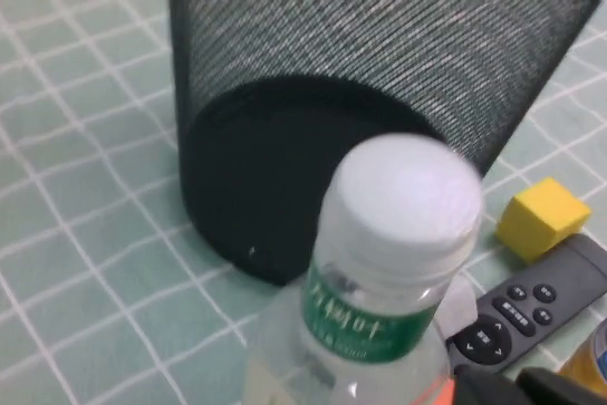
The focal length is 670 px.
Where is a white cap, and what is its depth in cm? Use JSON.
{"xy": [402, 206], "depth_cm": 16.0}
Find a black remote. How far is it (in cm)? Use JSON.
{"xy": [543, 296], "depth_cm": 37.8}
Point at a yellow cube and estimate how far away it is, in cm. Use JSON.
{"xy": [543, 214], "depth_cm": 39.3}
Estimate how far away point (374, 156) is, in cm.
17.0
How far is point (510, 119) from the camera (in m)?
0.337
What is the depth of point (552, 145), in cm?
48.0
